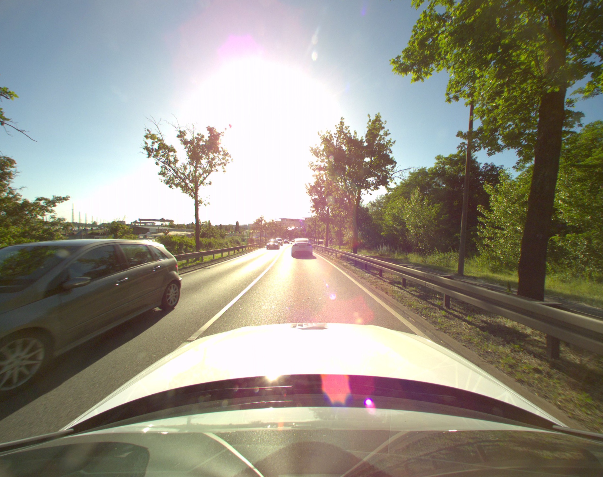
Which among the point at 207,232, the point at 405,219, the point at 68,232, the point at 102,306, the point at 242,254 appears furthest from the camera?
the point at 207,232

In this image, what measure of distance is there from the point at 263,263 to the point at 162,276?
9.96 m

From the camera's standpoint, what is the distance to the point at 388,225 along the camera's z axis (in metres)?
30.7

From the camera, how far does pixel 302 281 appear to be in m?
8.18

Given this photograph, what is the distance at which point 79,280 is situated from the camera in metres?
3.25

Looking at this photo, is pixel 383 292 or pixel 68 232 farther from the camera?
pixel 68 232

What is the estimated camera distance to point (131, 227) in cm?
2037

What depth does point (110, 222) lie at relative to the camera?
2038 cm

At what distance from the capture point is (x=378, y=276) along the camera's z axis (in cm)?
852

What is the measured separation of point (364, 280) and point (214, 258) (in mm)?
11597

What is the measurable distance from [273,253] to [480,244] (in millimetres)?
18542

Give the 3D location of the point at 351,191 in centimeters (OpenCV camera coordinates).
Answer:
(315, -306, 1540)

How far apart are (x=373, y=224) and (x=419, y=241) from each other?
11720 millimetres

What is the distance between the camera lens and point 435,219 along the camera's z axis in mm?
23579

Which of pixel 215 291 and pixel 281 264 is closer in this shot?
pixel 215 291

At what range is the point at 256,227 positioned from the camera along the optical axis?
50089 mm

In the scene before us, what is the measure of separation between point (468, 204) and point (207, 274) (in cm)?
1159

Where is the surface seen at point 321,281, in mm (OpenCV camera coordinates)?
(564, 1553, 7932)

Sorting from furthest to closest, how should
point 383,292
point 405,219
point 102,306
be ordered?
point 405,219, point 383,292, point 102,306

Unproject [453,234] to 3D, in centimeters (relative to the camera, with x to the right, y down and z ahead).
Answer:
(1336, -21, 2044)

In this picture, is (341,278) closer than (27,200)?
Yes

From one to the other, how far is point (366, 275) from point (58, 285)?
797cm

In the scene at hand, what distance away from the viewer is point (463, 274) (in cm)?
955
